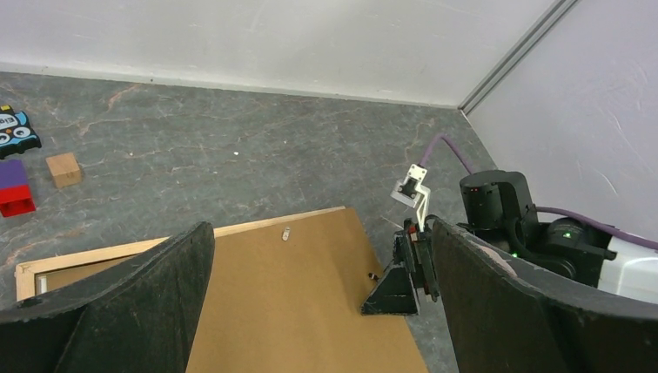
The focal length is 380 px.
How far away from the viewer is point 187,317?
0.120 metres

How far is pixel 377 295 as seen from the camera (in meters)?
0.480

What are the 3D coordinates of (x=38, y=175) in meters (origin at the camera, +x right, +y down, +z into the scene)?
(-0.377, -0.014, 0.480)

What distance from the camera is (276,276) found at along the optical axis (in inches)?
20.73

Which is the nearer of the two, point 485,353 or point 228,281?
point 485,353

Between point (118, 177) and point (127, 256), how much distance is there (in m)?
0.123

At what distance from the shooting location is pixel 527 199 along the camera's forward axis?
42.9 cm

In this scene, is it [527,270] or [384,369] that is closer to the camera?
[527,270]

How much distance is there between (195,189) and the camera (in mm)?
558

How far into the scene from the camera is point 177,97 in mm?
641

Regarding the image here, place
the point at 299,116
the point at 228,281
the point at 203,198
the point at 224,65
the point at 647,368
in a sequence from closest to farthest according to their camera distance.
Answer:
the point at 647,368 → the point at 228,281 → the point at 203,198 → the point at 224,65 → the point at 299,116

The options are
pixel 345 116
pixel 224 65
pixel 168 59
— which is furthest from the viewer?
pixel 345 116

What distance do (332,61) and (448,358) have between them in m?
0.575

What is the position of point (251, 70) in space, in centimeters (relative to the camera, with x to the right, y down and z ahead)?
(-14.8, -22.3, 71.6)

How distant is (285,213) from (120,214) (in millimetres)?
232

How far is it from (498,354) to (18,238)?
1.735 ft

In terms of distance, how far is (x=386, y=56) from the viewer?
79.4 cm

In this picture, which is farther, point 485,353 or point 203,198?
point 203,198

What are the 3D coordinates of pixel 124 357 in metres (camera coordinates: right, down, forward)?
(-0.046, 0.038, 0.083)

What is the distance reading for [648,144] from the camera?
68.7cm

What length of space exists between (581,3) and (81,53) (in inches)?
37.57

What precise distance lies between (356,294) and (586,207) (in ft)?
1.812

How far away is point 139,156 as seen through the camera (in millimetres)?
552
